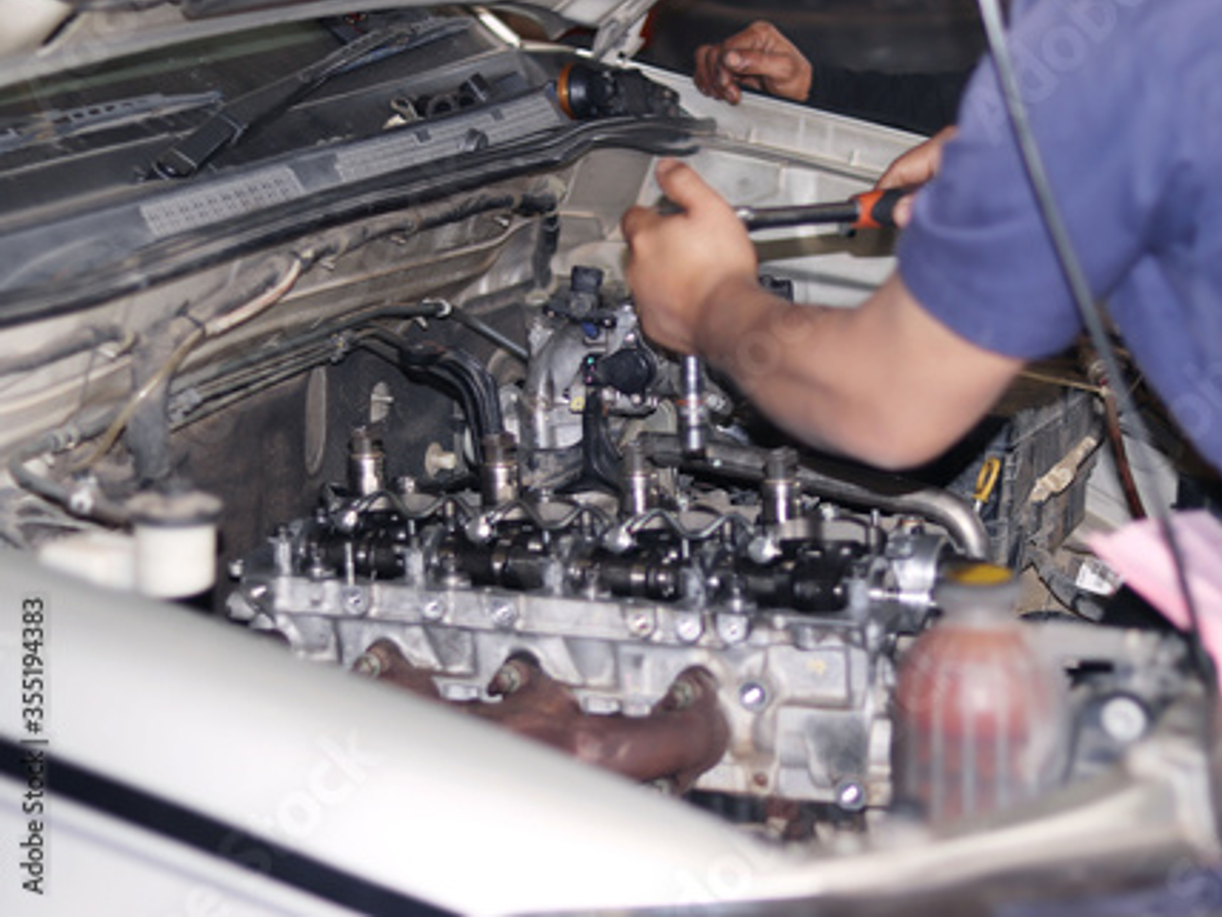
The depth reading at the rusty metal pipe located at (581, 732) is 1.9 metres.
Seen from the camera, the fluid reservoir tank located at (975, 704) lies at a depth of 1.6 metres.
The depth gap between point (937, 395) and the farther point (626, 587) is 0.4 metres.
